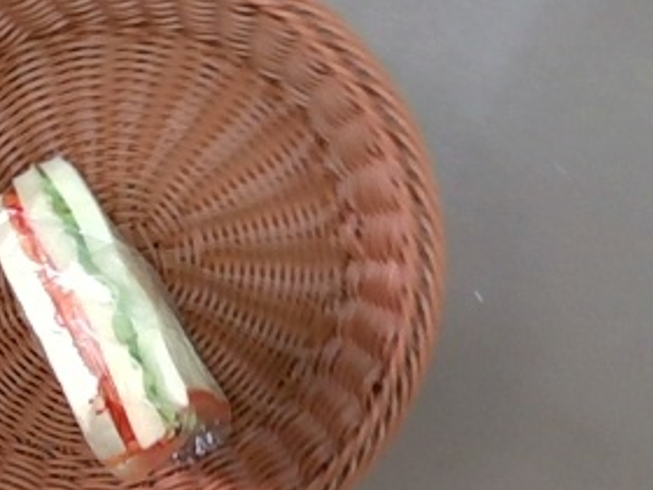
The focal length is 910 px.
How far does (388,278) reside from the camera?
416 millimetres

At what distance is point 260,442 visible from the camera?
445 millimetres

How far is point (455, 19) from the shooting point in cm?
44.2

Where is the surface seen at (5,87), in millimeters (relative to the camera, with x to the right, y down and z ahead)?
(-151, -75, 413)

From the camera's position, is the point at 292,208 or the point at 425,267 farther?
the point at 292,208

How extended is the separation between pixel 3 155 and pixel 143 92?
74 mm

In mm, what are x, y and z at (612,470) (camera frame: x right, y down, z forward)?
(143, 115, 485)

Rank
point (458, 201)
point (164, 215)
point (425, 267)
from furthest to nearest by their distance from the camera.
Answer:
point (458, 201) → point (164, 215) → point (425, 267)

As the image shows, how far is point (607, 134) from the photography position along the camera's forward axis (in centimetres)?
45.8

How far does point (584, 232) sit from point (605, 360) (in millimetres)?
66

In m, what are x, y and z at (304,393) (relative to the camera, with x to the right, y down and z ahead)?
(-0.012, 0.073, 0.447)

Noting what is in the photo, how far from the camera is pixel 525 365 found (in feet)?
1.549

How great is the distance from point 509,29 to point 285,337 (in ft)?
0.585

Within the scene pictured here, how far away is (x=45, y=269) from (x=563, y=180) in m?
0.249

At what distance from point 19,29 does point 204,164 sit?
10.5 cm

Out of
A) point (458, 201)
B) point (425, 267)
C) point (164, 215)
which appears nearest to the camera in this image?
point (425, 267)

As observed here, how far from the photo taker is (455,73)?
0.446 metres

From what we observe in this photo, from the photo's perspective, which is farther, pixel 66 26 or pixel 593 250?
pixel 593 250

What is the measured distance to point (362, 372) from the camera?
423 millimetres

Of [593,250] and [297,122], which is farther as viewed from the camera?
[593,250]

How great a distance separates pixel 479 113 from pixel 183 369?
0.196 meters

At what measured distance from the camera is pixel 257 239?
43.6 cm

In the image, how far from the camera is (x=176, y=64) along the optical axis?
0.420 meters
